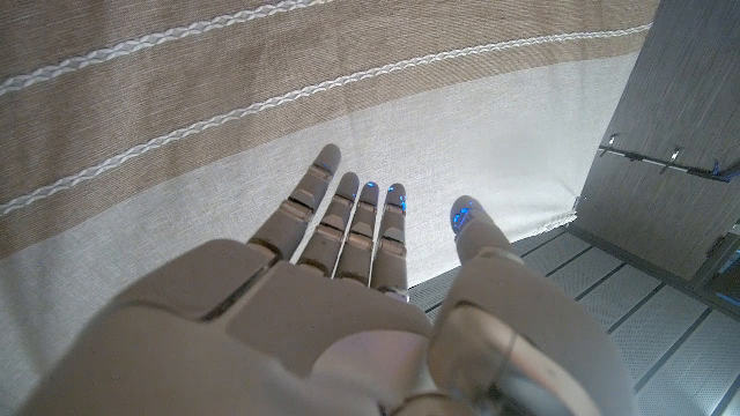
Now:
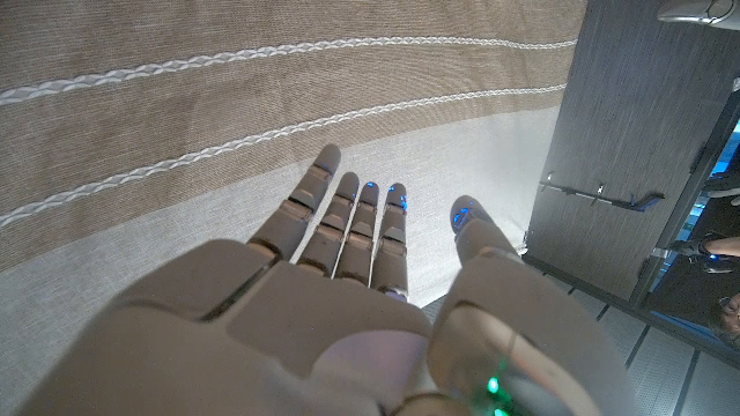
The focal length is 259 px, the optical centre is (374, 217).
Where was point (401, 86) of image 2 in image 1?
[456, 31]
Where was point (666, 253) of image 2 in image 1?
out of view
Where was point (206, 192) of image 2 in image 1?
[269, 140]
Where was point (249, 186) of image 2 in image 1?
[305, 136]
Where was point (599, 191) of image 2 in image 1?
[673, 157]
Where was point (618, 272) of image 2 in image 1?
[682, 249]
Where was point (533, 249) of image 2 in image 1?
[582, 218]
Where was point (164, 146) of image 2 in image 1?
[236, 95]
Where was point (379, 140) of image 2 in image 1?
[429, 92]
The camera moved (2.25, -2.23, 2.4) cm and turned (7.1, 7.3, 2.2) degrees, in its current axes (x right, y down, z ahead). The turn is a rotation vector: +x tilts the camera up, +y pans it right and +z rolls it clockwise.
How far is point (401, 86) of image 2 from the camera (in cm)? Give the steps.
In image 1: (456, 31)
Lens distortion: small, but non-square pixels can throw off triangulation
Depth ≈ 50.5 cm
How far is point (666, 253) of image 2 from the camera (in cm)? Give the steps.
In image 1: out of view, so can't triangulate
Depth ≈ 146.2 cm
